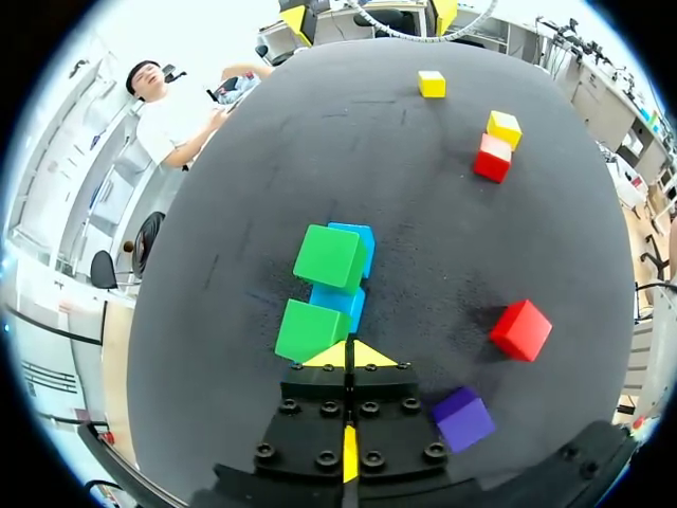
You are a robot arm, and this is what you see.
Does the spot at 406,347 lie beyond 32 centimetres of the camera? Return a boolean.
False
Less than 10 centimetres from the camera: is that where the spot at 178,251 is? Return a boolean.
False
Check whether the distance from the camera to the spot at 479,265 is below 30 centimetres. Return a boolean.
True
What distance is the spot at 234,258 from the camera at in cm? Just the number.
20.5
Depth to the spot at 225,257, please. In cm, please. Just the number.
20.8
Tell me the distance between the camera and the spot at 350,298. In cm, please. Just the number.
13.6
